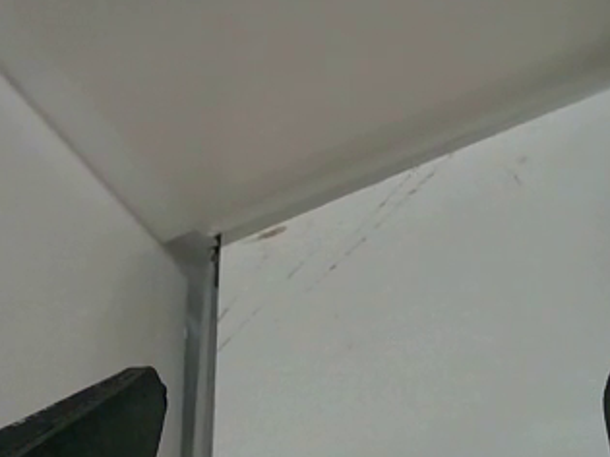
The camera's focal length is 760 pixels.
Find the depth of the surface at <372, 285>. 63.5 centimetres
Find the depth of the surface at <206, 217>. 80.2 centimetres
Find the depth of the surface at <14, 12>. 65.3 centimetres
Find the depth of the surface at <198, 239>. 82.0 centimetres
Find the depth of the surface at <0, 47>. 67.4 centimetres
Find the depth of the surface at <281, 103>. 70.6 centimetres
